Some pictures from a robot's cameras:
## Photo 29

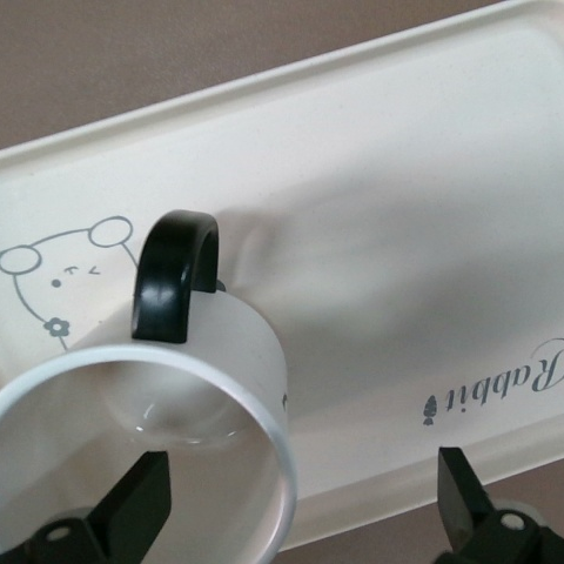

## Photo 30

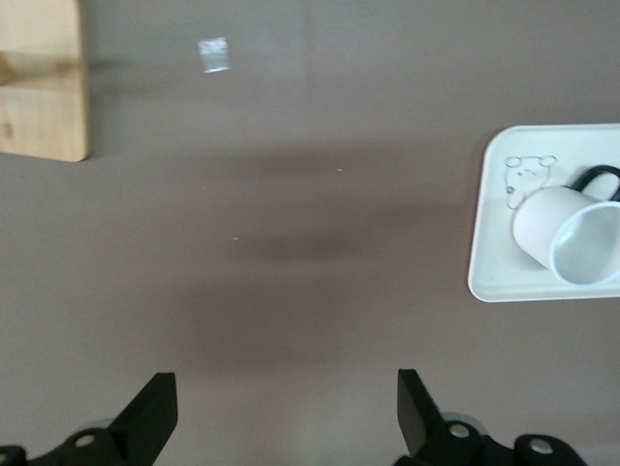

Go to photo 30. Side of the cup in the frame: right.
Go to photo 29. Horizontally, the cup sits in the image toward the left.
